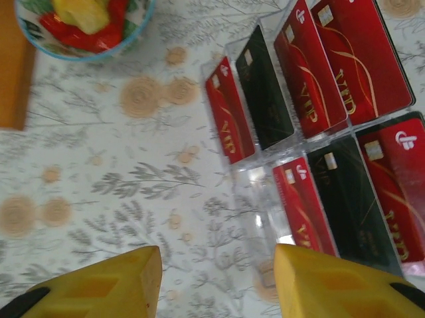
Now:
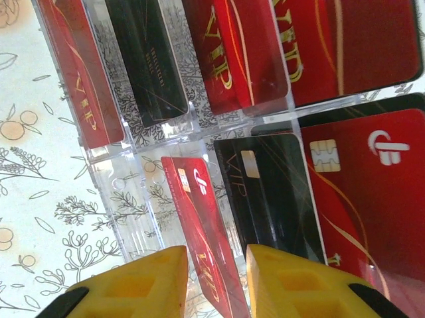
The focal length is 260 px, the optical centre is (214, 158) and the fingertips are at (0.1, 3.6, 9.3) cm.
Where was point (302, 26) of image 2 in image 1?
[352, 86]
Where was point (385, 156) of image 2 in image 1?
[405, 144]
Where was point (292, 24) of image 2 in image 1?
[347, 86]
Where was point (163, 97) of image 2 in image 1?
[278, 128]
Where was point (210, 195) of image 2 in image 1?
[308, 177]
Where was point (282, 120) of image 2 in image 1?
[346, 135]
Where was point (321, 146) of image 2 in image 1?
[371, 145]
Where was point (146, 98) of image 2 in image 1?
[265, 132]
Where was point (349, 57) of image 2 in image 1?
[378, 98]
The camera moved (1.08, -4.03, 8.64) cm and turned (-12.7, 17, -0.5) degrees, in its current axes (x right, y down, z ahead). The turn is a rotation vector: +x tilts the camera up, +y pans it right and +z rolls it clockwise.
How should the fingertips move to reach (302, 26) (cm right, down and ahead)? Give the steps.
Same point in image 1: (352, 86)
Lens distortion: small
Without the rotation = (352, 86) rotated by (12.7, -17, 0.5) degrees = (272, 31)
Shift in x = 272 − 302 = -30 px
Pixels from centre = 272 − 214 = 58 px
Depth = (focal length × move right − pixels from centre × move ahead) / shift = (260 × 1.08 − 58 × 8.64) / (-30) = (280.8 − 501.12) / (-30) = -220.32 / (-30) = 7.3 cm
Right of the camera = (x − centre x) × depth / focal length = (302 − 214) × 7.3 / 260 = 2.5 cm
Down from the camera = (y − centre y) × depth / focal length = (26 − 158) × 7.3 / 260 = -3.7 cm
Offset = (right, down, depth) − fingertips = (2.5, -3.7, 7.3) − (0.1, 3.6, 9.3) = (2.4, -7.3, -2.0) cm
Is that point where the fingertips would close? no
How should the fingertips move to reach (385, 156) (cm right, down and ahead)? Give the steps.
Same point in image 1: (405, 144)
Lens distortion: small
Without the rotation = (405, 144) rotated by (12.7, -17, 0.5) degrees = (309, 92)
Shift in x = 309 − 385 = -76 px
Pixels from centre = 309 − 214 = 95 px
Depth = (focal length × move right − pixels from centre × move ahead) / shift = (260 × 1.08 − 95 × 8.64) / (-76) = (280.8 − 820.8) / (-76) = -540 / (-76) = 7.1 cm
Right of the camera = (x − centre x) × depth / focal length = (385 − 214) × 7.1 / 260 = 4.7 cm
Down from the camera = (y − centre y) × depth / focal length = (156 − 158) × 7.1 / 260 = -0.1 cm
Offset = (right, down, depth) − fingertips = (4.7, -0.1, 7.1) − (0.1, 3.6, 9.3) = (4.6, -3.7, -2.2) cm
Is that point where the fingertips would close? no
